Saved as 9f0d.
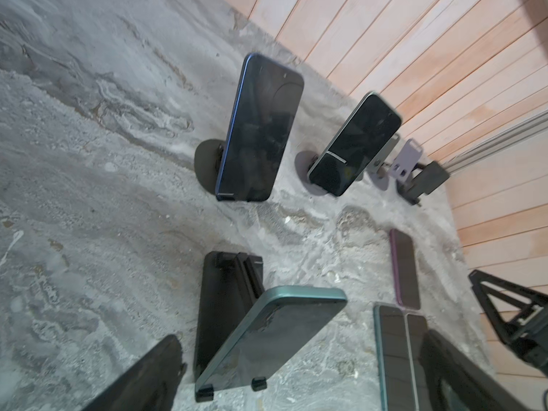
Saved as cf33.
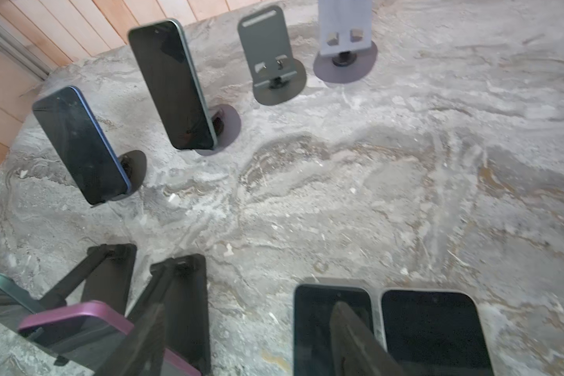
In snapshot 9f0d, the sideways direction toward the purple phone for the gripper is right.
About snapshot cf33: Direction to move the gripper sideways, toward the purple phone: left.
